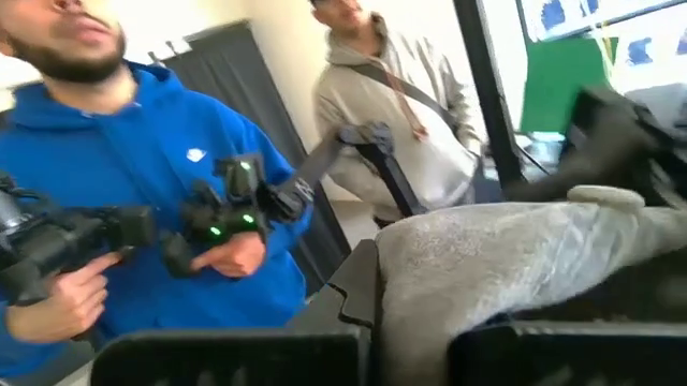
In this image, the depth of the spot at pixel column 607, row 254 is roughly 0.09m.
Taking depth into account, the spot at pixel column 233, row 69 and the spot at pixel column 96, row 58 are 1.56m apart.
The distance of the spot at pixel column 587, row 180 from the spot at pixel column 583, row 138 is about 0.04m.
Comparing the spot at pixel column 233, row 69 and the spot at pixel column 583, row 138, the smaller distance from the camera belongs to the spot at pixel column 583, row 138.
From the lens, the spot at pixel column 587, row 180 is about 0.15m away.
